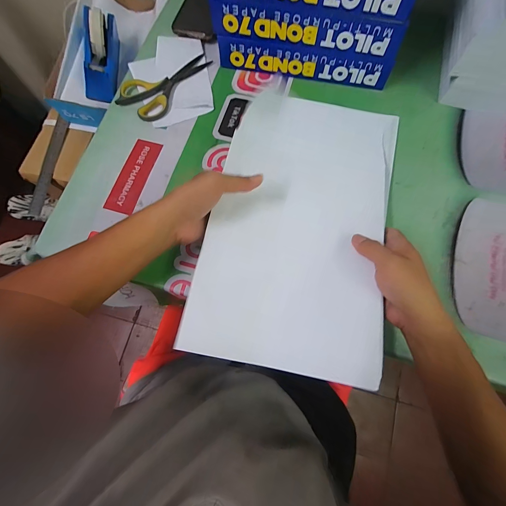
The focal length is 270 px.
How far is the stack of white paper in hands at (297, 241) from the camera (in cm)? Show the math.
Edge pixels: (334, 104), (277, 370)
Actual size across the line of sight ~ 34.0 cm
Size in the image = sqrt((334 - 277)**2 + (370 - 104)**2) = 272 px
Depth = focal length * actual size / size in the image = 270 * 34.0 / 272 = 33.8 cm
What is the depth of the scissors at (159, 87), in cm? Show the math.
Edge pixels: (115, 100), (211, 63)
Actual size across the line of sight ~ 17.1 cm
Size in the image = sqrt((211 - 115)**2 + (100 - 63)**2) = 103 px
Depth = focal length * actual size / size in the image = 270 * 17.1 / 103 = 44.8 cm
